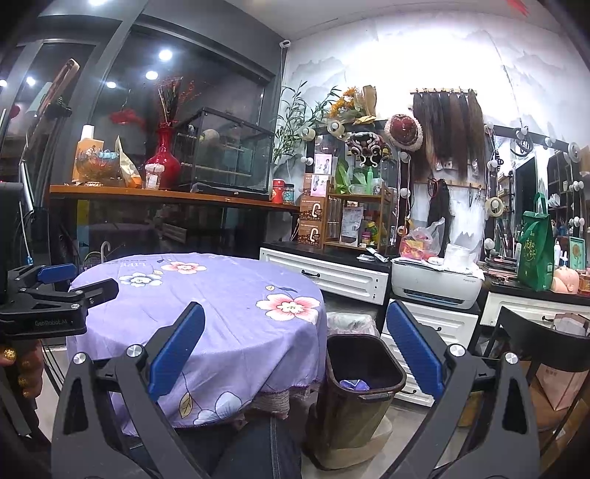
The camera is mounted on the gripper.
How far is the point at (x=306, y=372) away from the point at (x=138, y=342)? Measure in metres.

~0.337 metres

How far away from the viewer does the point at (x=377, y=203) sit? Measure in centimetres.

Approximately 122.4 centimetres.

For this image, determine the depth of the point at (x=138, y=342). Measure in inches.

It's 10.6 inches away.

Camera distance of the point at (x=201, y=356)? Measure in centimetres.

Roughly 29.0 centimetres from the viewpoint.

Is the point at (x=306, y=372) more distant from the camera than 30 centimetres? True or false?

true

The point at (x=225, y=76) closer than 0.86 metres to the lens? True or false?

false

